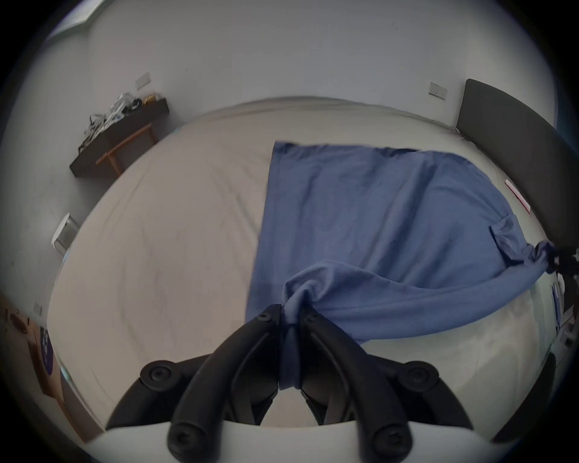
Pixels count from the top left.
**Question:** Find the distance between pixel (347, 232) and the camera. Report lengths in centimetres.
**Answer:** The camera is 19.9 centimetres from pixel (347, 232).

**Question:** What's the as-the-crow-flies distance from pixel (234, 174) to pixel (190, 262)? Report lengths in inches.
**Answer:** 7.9 inches

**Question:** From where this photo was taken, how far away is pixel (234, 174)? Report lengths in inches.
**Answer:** Around 12.7 inches.

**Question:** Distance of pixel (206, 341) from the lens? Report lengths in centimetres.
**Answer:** Roughly 13.9 centimetres from the viewpoint.

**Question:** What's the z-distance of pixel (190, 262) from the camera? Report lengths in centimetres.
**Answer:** It's about 19.9 centimetres away.

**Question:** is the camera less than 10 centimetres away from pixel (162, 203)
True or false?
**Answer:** false

